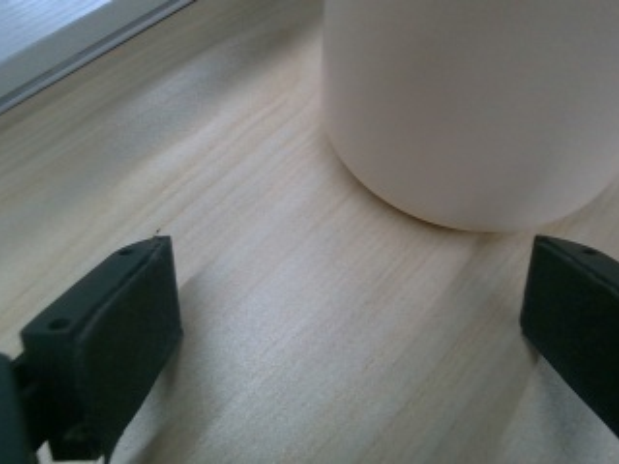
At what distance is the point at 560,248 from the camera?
79mm

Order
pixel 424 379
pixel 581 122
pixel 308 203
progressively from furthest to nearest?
pixel 308 203
pixel 424 379
pixel 581 122

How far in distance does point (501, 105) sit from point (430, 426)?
67 mm

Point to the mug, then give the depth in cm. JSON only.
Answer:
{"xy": [507, 107], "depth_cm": 7.1}

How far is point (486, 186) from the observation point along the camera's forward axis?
90 millimetres

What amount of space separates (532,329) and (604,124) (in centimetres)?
4.5

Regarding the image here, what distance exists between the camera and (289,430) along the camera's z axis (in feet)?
0.292

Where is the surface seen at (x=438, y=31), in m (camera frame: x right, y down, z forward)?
(0.021, -0.032, 0.067)

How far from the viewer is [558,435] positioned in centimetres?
8.9

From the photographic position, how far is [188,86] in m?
0.138

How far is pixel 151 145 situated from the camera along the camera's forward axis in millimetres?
126

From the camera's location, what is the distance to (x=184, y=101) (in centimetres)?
13.5

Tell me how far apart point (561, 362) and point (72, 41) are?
0.158 metres

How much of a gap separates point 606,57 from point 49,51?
0.471 ft

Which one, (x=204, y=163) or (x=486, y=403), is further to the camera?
(x=204, y=163)

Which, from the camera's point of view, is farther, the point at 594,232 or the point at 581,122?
the point at 594,232

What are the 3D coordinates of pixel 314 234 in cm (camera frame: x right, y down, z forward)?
(0.1, 0.1, 11.2)

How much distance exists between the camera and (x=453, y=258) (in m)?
0.109
